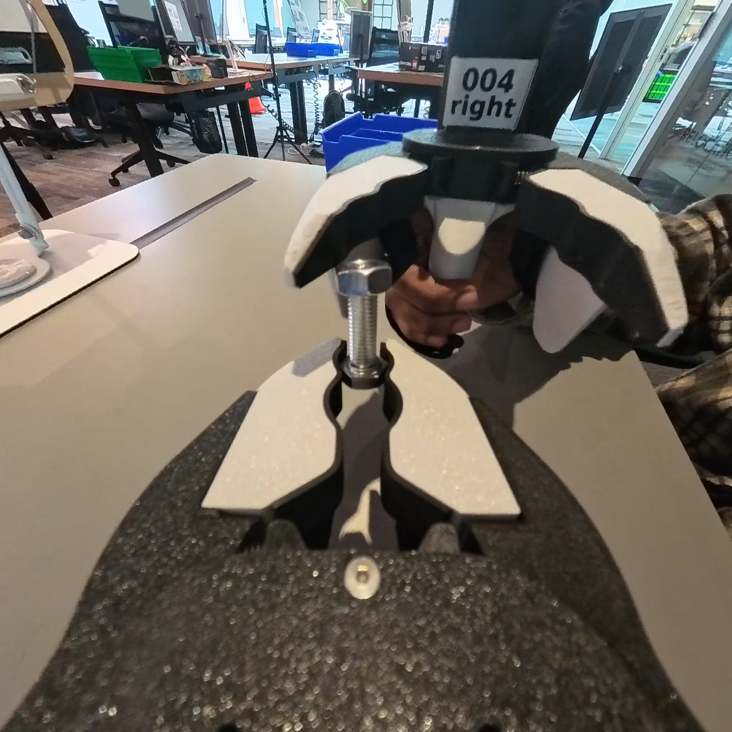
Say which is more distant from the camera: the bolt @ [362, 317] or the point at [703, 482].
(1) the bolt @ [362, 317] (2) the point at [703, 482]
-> (2)
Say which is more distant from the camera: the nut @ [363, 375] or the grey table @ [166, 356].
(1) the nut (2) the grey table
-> (2)
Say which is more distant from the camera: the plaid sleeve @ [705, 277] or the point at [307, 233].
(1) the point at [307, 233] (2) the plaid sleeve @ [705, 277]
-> (2)
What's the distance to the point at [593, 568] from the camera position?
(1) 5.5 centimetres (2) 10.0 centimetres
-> (1)
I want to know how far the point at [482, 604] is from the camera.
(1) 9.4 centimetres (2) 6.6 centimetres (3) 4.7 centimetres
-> (3)
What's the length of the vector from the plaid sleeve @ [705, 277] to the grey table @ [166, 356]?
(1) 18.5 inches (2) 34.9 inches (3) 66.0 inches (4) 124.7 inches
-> (1)
